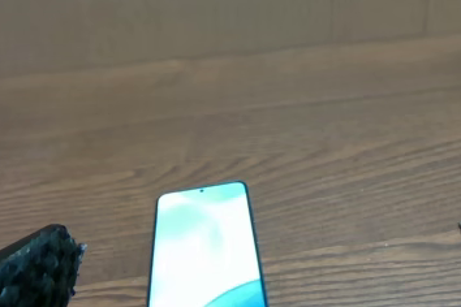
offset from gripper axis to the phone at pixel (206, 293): Left: 0.047 m and down: 0.158 m
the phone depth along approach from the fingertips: 0.117 m
